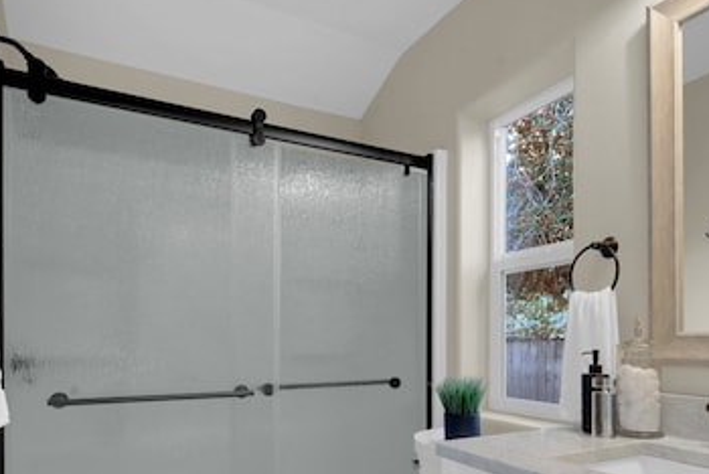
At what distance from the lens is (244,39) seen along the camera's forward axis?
2.75m

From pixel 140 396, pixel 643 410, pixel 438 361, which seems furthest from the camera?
pixel 438 361

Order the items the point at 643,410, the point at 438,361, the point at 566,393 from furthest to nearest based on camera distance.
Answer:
the point at 438,361, the point at 566,393, the point at 643,410

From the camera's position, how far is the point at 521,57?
2.03 metres

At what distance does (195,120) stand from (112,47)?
2.85 feet

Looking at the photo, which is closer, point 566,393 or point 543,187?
point 566,393

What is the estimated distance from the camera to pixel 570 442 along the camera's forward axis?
127 centimetres

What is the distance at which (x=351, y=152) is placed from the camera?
2368mm

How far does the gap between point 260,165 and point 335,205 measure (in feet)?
1.08

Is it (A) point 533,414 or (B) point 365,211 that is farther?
(B) point 365,211

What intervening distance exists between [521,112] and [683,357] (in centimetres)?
123

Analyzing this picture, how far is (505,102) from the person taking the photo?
222cm

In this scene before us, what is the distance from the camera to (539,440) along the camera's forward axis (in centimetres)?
130

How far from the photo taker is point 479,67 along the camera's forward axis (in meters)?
2.27

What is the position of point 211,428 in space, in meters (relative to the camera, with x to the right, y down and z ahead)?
(-0.49, 0.68, 1.96)

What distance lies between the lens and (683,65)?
1.43 metres

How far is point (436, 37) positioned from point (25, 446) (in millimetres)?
2191

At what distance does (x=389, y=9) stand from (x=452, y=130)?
1.98ft

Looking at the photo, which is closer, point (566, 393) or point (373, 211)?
point (566, 393)

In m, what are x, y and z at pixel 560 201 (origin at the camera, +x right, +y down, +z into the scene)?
(0.76, -0.13, 1.98)

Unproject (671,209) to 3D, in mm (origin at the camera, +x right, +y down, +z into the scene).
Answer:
(846, -73, 1402)

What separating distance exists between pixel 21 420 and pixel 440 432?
4.37 feet

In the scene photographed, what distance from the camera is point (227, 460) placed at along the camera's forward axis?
1970 mm
